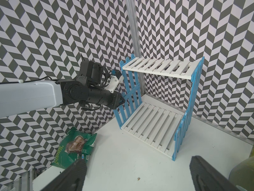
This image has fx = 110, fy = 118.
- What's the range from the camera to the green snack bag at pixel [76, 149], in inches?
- About 17.4 inches.
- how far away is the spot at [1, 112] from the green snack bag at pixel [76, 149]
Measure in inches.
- Estimated: 12.2 inches.
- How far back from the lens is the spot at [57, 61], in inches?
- I'd say 17.7 inches.
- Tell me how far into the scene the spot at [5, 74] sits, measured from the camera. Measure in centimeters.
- Roughly 37.3 centimeters.
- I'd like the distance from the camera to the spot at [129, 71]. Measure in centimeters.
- It's 50.8 centimeters away.
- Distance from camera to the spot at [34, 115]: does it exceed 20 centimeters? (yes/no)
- yes
